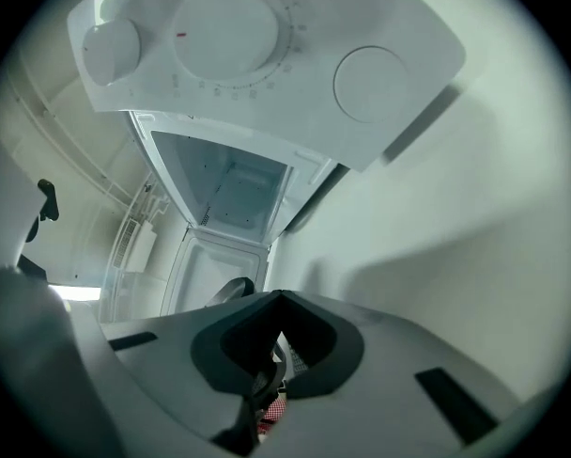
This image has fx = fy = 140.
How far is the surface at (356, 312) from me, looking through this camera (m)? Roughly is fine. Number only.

0.07

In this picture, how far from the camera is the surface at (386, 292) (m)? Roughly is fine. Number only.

0.07

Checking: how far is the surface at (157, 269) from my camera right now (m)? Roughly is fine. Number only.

2.37

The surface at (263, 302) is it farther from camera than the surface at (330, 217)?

no

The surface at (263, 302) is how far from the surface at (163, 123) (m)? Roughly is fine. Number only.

0.19

